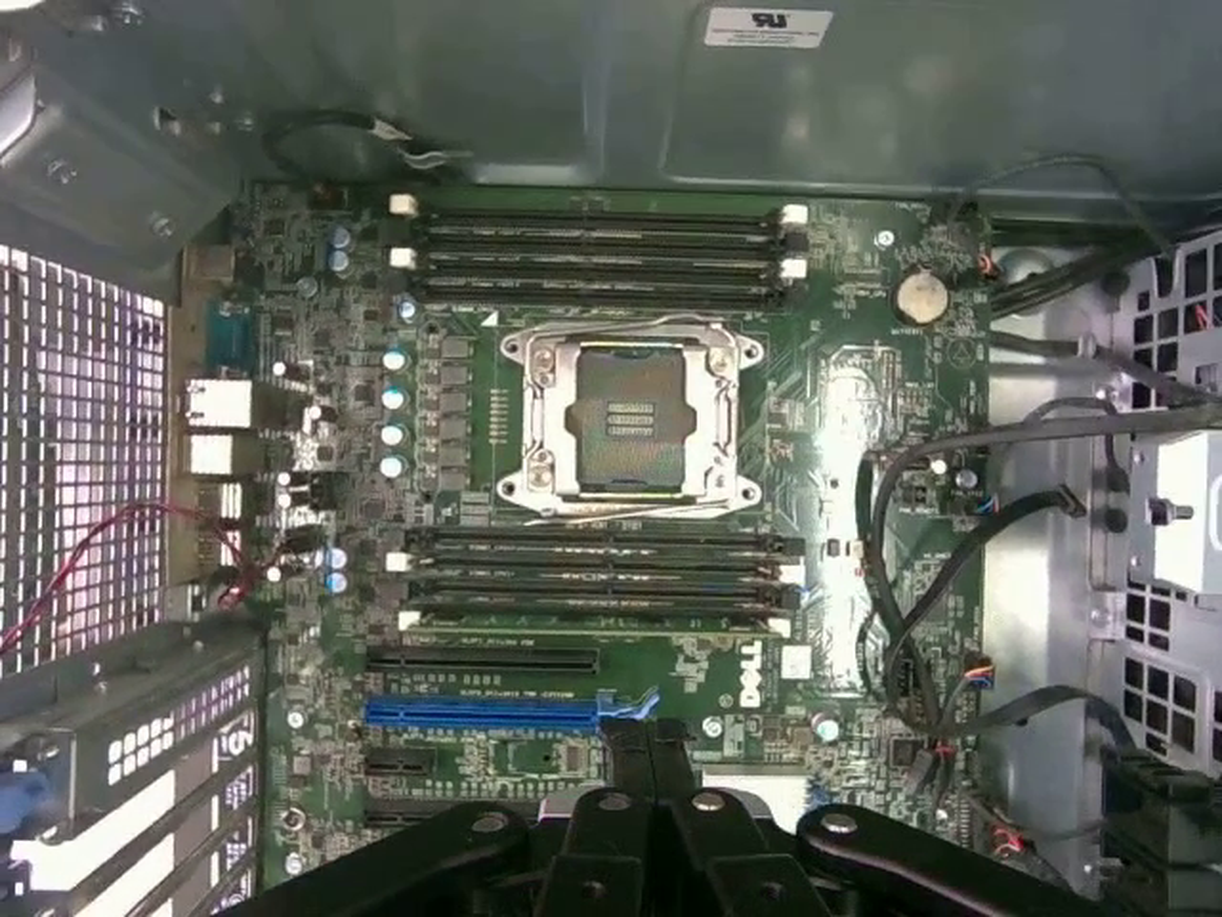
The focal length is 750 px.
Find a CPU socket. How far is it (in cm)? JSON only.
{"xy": [631, 405], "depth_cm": 29.6}
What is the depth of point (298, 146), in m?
0.261
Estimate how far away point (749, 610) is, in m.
0.296
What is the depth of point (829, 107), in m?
0.232
